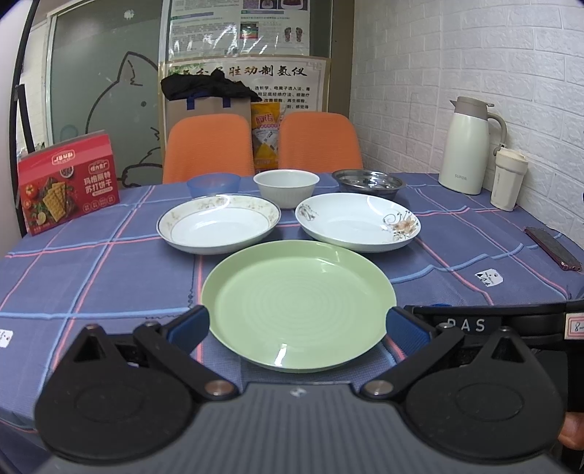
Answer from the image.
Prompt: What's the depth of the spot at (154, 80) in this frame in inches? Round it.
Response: Approximately 45 in

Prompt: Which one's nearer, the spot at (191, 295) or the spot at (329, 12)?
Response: The spot at (191, 295)

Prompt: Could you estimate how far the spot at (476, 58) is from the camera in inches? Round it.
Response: Approximately 22 in

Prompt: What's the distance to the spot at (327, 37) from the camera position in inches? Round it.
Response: Approximately 48 in

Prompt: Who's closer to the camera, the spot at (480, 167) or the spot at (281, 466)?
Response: The spot at (281, 466)

